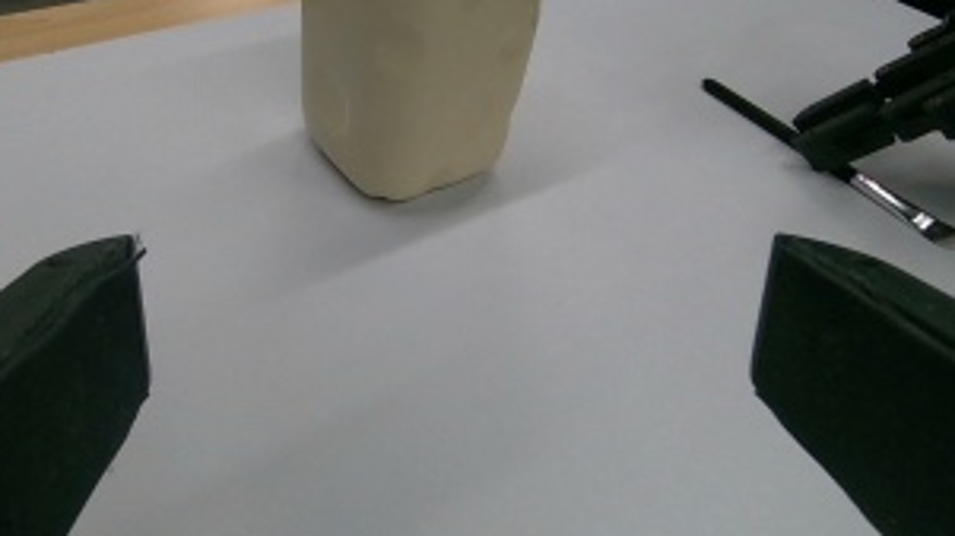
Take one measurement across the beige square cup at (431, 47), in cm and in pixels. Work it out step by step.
Actual span ≈ 9.7 cm
Edges: (302, 47), (531, 47)
Span in pixels = 531 - 302 = 229 px
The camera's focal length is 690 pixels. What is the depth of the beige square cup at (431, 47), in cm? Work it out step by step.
Depth = focal length × actual span / span in pixels = 690 × 9.7 / 229 = 29.2 cm
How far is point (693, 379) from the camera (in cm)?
25.8
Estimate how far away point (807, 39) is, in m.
0.476
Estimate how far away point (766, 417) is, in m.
0.248
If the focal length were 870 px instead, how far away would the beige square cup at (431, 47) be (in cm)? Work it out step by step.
Depth = focal length × actual span / span in pixels = 870 × 9.7 / 229 = 36.9 cm
